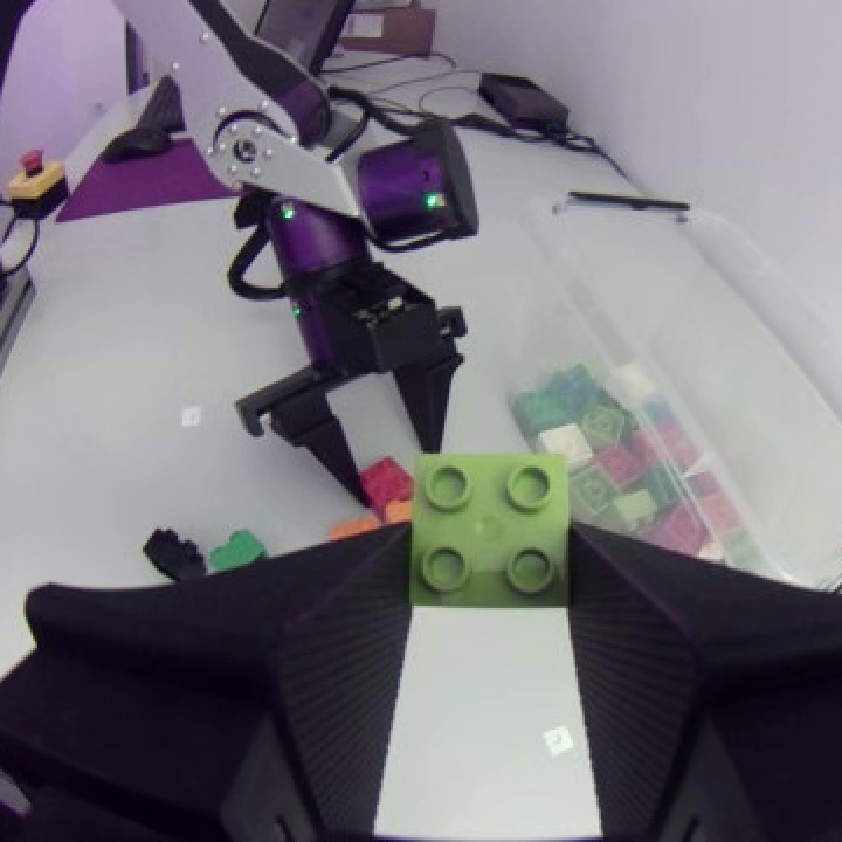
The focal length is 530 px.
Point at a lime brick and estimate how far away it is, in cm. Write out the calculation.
Position in the image: (497, 532)
Opposite edges: (489, 454), (489, 606)
Size in the image = 606 - 454 = 152 px
Actual size: about 2.9 cm
Depth = focal length * actual size / size in the image = 530 * 2.9 / 152 = 10.1 cm
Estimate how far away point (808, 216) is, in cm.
56.5
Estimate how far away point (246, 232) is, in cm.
54.7
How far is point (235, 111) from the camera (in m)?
0.234
